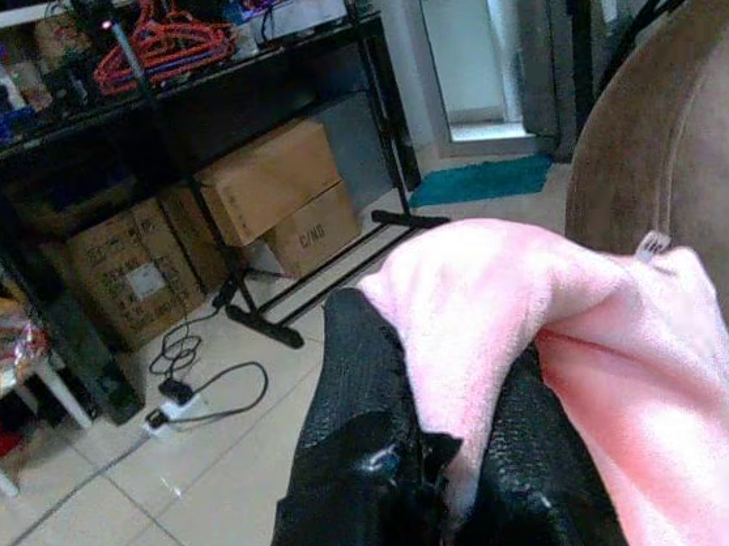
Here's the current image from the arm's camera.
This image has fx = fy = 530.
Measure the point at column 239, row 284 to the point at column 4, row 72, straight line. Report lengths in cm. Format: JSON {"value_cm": 88.0}
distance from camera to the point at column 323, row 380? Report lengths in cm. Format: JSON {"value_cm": 6.9}
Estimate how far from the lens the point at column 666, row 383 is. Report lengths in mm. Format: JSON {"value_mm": 100}
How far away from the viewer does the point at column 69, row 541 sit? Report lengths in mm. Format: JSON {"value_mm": 1056}
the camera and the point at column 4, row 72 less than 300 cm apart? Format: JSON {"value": true}
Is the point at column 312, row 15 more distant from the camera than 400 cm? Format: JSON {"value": false}
